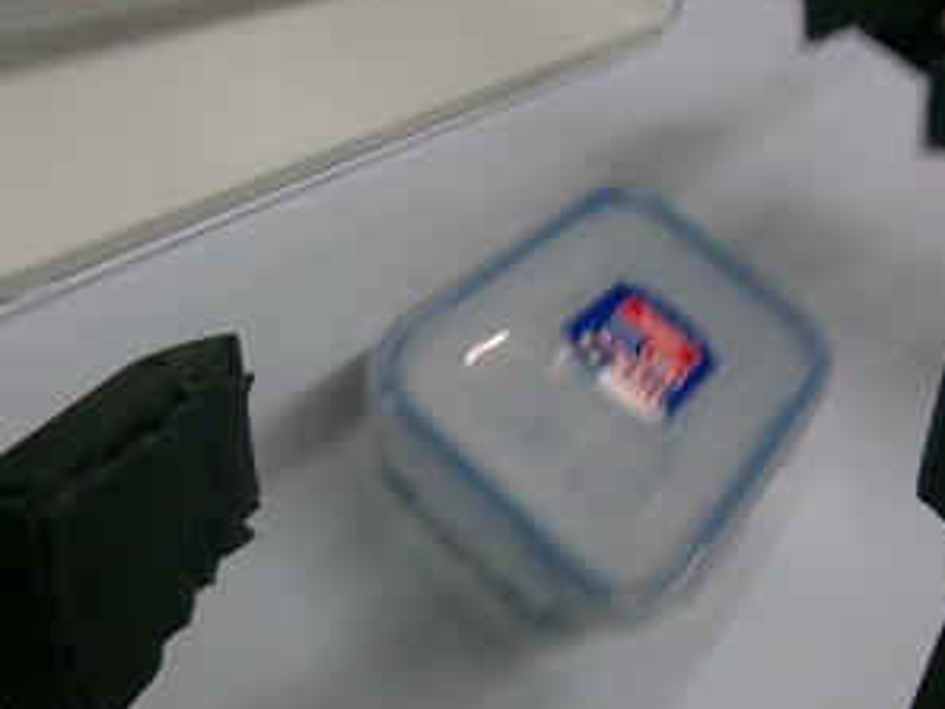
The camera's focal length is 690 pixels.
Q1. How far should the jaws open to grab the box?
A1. 3.7 in.

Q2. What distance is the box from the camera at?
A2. 6.8 in.

